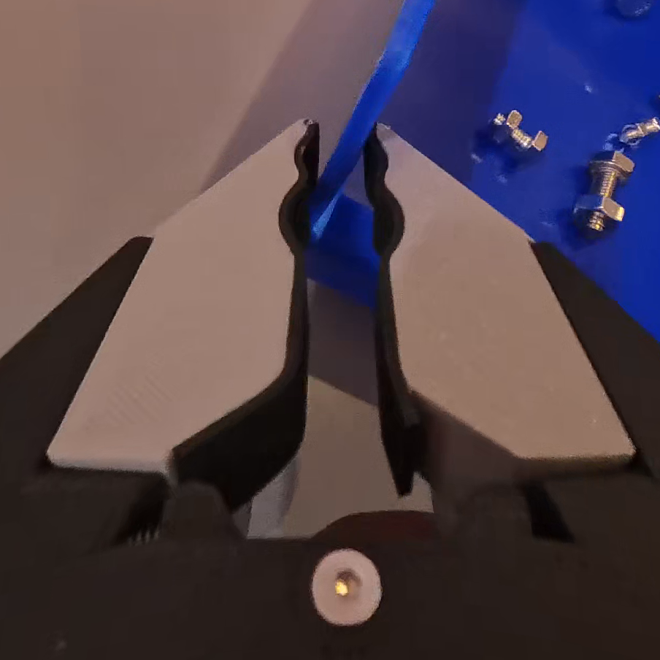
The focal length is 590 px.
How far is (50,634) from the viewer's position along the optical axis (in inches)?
2.15

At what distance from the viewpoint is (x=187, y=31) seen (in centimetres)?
18.8

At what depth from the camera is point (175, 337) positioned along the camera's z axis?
81mm

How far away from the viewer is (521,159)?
0.224 metres

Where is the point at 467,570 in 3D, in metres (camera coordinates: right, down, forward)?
(0.012, 0.020, 0.057)

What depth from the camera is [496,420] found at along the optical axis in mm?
72

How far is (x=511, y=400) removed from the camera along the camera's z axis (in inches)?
2.90

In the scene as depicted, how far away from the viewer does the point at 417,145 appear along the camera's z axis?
0.209 meters

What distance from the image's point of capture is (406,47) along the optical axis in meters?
0.097

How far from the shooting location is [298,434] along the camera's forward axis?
0.082 metres
